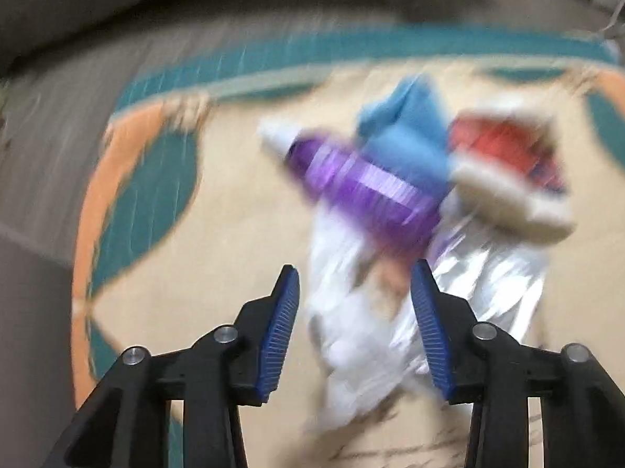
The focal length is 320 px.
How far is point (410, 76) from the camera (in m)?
0.222
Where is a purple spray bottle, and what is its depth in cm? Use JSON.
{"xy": [401, 216], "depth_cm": 14.8}
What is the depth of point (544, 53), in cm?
22.6
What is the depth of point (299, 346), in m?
0.156
